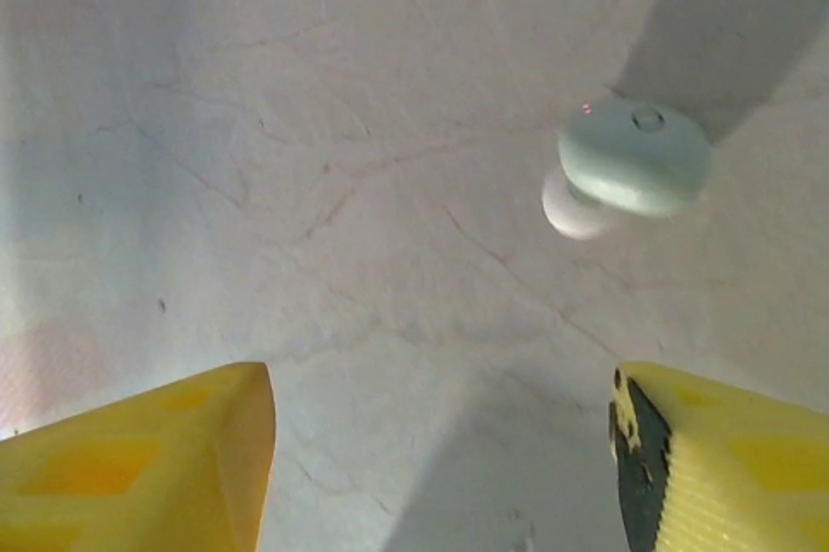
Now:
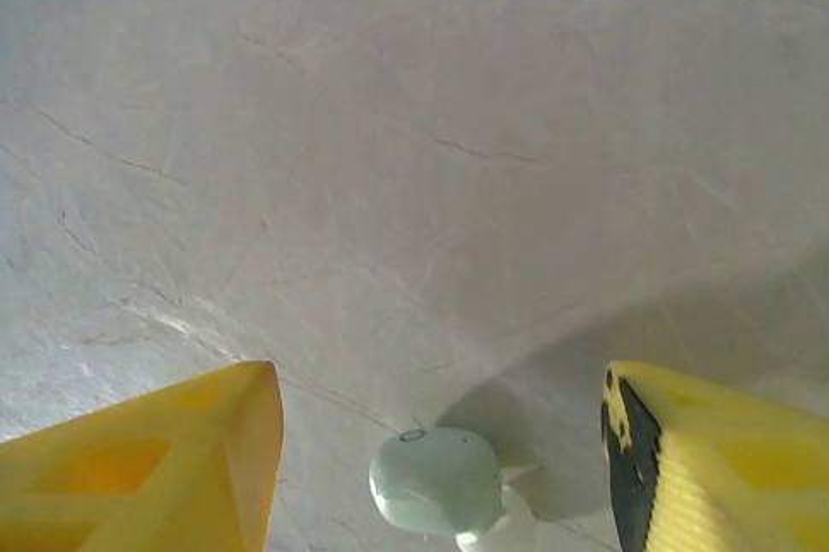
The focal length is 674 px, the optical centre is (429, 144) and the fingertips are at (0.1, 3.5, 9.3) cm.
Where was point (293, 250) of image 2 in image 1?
[441, 1]
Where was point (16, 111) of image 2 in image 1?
[210, 61]
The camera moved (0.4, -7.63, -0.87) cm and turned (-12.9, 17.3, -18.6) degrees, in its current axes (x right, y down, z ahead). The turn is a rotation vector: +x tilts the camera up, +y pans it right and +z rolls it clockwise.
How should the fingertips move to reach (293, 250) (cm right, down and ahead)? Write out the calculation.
Match in image 1: (441, 1)
Lens distortion: small
With the camera's turn undone = (441, 1) rotated by (12.9, -17.3, 18.6) degrees = (306, -196)
Parallax in y = -196 - 250 = -446 px
Pixels from centre = -196 - 144 = -340 px
Depth = (focal length × move down - pixels from centre × move ahead) / parallax = (674 × (-7.63) - (-340) × (-0.87)) / (-446) = (-5142.62 - 295.8) / (-446) = -5438.42 / (-446) = 12.2 cm
Right of the camera = (x - centre x) × depth / focal length = (293 - 429) × 12.2 / 674 = -2.5 cm
Down from the camera = (y - centre y) × depth / focal length = (250 - 144) × 12.2 / 674 = 1.9 cm
Offset = (right, down, depth) - fingertips = (-2.5, 1.9, 12.2) - (0.1, 3.5, 9.3) = (-2.6, -1.6, 2.9) cm
Between the fingers? no
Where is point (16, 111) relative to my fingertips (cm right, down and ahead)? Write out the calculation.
Match in image 1: (210, 61)
Lens distortion: small
With the camera's turn undone = (210, 61) rotated by (12.9, -17.3, 18.6) degrees = (6, -248)
Parallax in y = -248 - 111 = -359 px
Pixels from centre = -248 - 144 = -392 px
Depth = (focal length × move down - pixels from centre × move ahead) / parallax = (674 × (-7.63) - (-392) × (-0.87)) / (-359) = (-5142.62 - 341.04) / (-359) = -5483.66 / (-359) = 15.3 cm
Right of the camera = (x - centre x) × depth / focal length = (16 - 429) × 15.3 / 674 = -9.4 cm
Down from the camera = (y - centre y) × depth / focal length = (111 - 144) × 15.3 / 674 = -0.7 cm
Offset = (right, down, depth) - fingertips = (-9.4, -0.7, 15.3) - (0.1, 3.5, 9.3) = (-9.5, -4.2, 6.0) cm
Between the fingers? no
